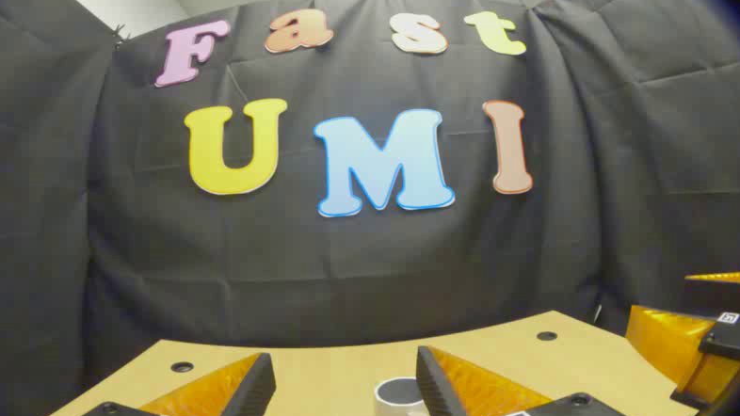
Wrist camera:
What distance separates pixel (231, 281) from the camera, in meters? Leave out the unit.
0.873
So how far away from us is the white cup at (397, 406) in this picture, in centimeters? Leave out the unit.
33.1
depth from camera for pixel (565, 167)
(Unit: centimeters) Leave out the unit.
98.8
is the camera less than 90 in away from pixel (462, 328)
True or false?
true
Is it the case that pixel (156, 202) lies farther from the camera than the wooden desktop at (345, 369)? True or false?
true
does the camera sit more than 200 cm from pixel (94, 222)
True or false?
false
